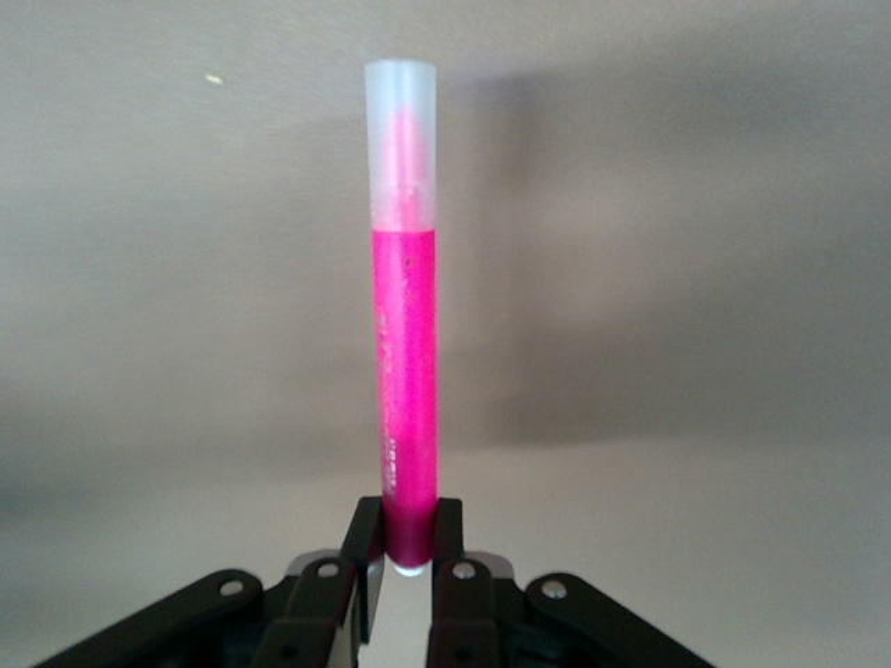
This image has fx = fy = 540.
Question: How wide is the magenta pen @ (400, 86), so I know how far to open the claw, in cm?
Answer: Something like 1.4 centimeters.

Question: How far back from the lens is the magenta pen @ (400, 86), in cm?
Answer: I'd estimate 11.1 centimeters.

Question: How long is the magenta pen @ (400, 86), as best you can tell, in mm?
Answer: 128 millimeters end to end.

